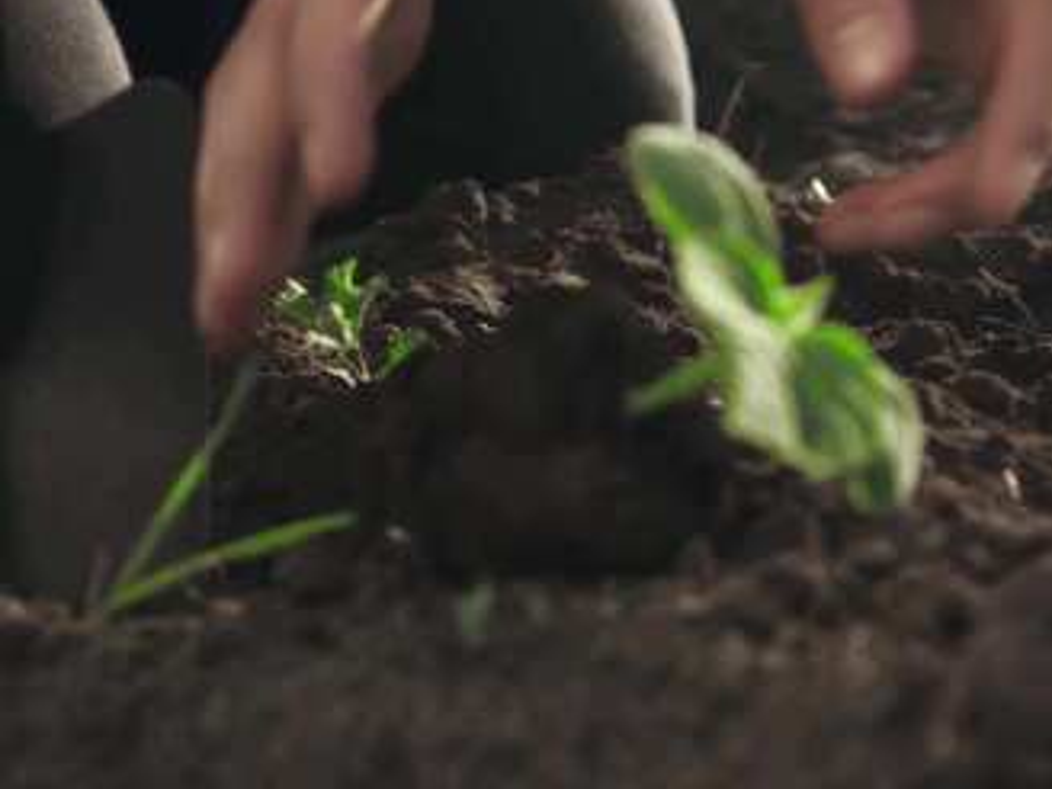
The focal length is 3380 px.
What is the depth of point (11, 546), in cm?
80.1
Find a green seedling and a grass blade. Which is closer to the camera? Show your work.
Green seedling: pixel (768, 331), depth ≈ 64.6 cm
Grass blade: pixel (226, 559), depth ≈ 71.5 cm
Comparison: 64.6 < 71.5
Closer to the camera: green seedling
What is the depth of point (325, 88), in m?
0.665
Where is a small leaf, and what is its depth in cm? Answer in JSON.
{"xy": [857, 418], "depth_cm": 64.5}
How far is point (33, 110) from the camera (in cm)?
81.3
